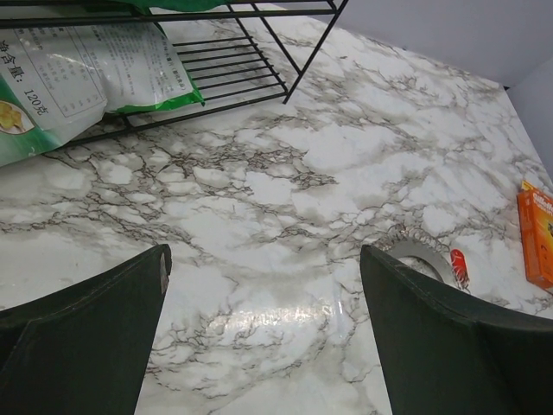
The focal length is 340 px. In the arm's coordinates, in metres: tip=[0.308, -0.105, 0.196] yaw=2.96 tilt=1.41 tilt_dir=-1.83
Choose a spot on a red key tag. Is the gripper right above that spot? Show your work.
Red key tag: at (458, 258)
Where the gripper would land: (186, 326)
Gap right in the image ≈ 0.360 m
Gap up in the image ≈ 0.115 m
Image right, in the arm's axes = (cos(yaw), sin(yaw)) = (cos(2.96), sin(2.96)) = (-0.984, 0.181)
Image up, in the arm's axes = (-sin(yaw), cos(yaw)) = (-0.181, -0.984)
Move = gap right × image right + gap up × image up = 0.360 × (-0.984, 0.181) + 0.115 × (-0.181, -0.984) = (-0.375, -0.048) m
Target = tip + move = (0.308, -0.105) + (-0.375, -0.048) = (-0.067, -0.153) m
Distance to move = √((-0.375)² + (-0.048)²) = 0.378 m
Lined up (within 0.02 m)? 0.378 ≥ 0.02, so no
